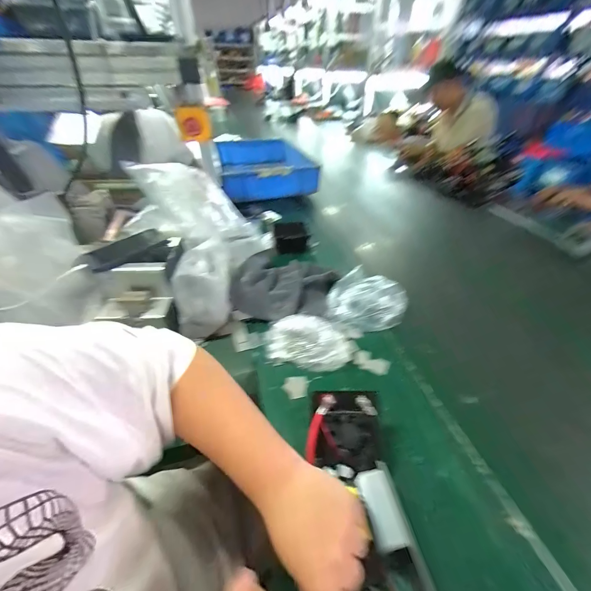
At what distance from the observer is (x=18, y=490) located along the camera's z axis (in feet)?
0.524

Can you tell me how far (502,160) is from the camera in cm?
127.4

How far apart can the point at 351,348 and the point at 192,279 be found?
349 millimetres

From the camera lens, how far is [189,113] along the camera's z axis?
2.033 ft

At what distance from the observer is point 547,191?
1.168 metres

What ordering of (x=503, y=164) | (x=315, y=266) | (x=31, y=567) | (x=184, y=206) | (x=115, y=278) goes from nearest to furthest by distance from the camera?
(x=31, y=567) < (x=115, y=278) < (x=184, y=206) < (x=315, y=266) < (x=503, y=164)

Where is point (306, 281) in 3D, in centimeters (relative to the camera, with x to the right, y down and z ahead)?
(2.5, -3.3, 64.2)

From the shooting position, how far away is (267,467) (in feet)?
0.920

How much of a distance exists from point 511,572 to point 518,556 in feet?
0.060

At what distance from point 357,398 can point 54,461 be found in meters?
0.321

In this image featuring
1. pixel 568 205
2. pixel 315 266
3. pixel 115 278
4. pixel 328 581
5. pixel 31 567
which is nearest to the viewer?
pixel 31 567

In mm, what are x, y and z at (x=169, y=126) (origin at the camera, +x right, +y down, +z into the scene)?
(-585, -782, 1261)

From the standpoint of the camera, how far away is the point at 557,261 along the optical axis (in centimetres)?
95.2

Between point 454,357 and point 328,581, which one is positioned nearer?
point 328,581

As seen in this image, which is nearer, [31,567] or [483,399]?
[31,567]

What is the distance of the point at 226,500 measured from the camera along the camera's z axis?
454 millimetres

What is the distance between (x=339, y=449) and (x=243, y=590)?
0.193m

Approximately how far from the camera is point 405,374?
505 mm

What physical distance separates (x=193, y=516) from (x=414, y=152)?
2.071 meters

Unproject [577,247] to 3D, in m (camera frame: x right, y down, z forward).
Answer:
(0.937, -0.158, 0.904)

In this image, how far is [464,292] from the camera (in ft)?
3.837

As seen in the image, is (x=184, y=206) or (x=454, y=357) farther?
(x=454, y=357)

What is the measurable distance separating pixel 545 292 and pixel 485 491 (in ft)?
3.165
